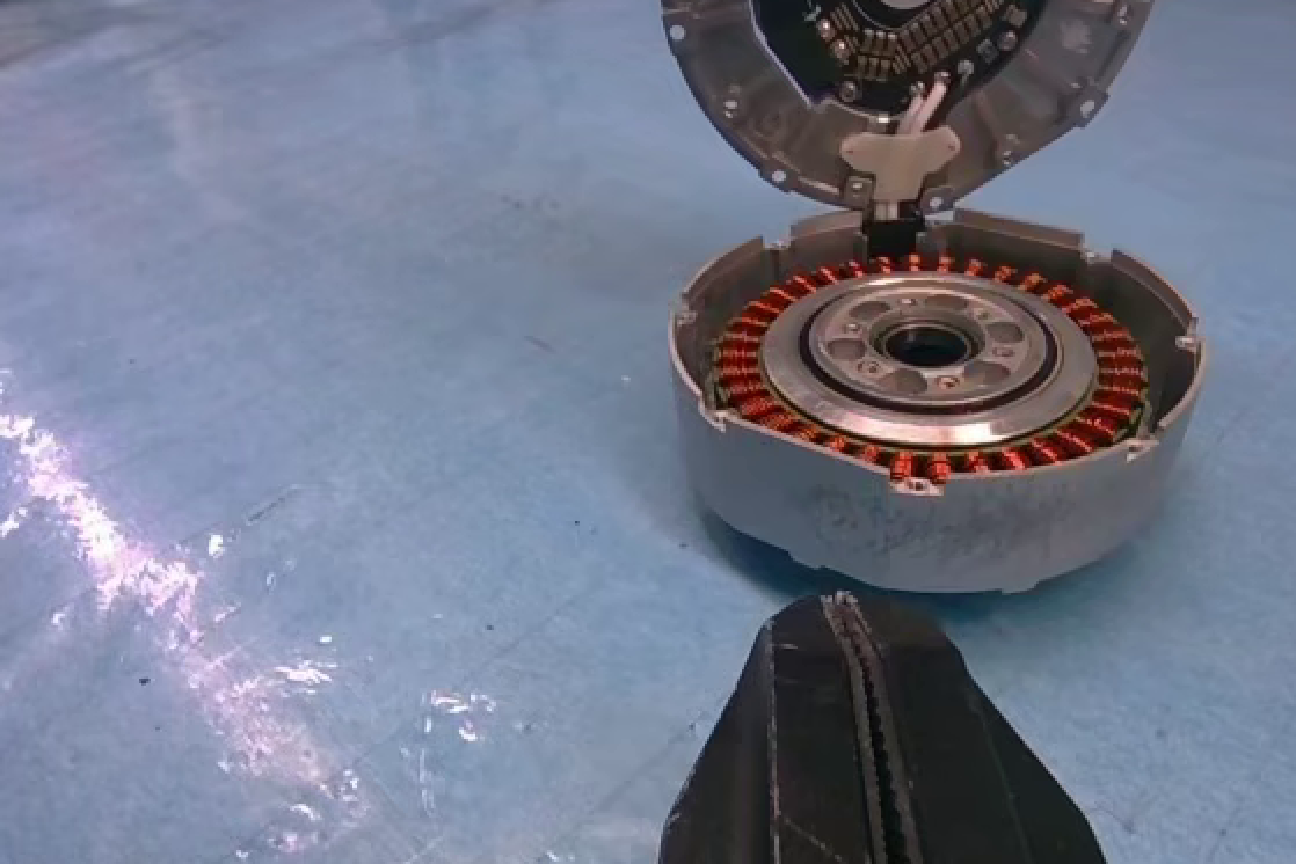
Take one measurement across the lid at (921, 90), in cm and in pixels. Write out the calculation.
True size: about 8.0 cm
Edge pixels: (694, 90), (1104, 90)
Apparent size = 1104 - 694 = 410 px
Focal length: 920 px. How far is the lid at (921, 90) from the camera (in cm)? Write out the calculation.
Depth = focal length * true size / apparent size = 920 * 8.0 / 410 = 18.0 cm
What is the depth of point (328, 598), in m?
0.190
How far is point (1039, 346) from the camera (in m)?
0.182
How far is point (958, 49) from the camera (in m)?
0.177
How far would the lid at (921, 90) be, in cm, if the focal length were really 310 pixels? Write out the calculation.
Depth = focal length * true size / apparent size = 310 * 8.0 / 410 = 6.0 cm
